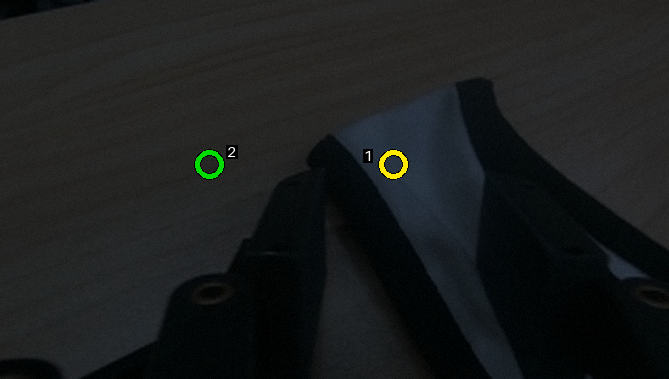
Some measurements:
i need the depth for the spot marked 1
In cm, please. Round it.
Approx. 11 centimetres
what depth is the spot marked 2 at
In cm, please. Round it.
Approx. 12 centimetres
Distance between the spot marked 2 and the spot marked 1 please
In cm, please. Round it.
Approx. 5 centimetres
